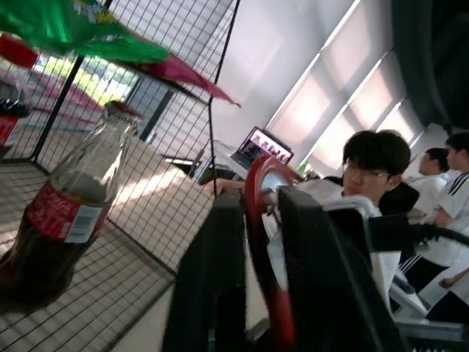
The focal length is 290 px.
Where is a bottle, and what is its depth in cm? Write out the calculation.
Position in the image: (64, 218)
Opposite edges: (40, 190), (100, 227)
Span in the image = sqrt((100 - 40)^2 + (227 - 190)^2) = 70 px
Physical span ≈ 4.9 cm
Distance = focal length * physical span / span in the image = 290 * 4.9 / 70 = 20.3 cm
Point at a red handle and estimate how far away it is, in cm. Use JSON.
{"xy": [277, 298], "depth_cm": 8.3}
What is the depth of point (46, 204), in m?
0.205
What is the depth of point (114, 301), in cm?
27.2
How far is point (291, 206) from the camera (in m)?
0.081
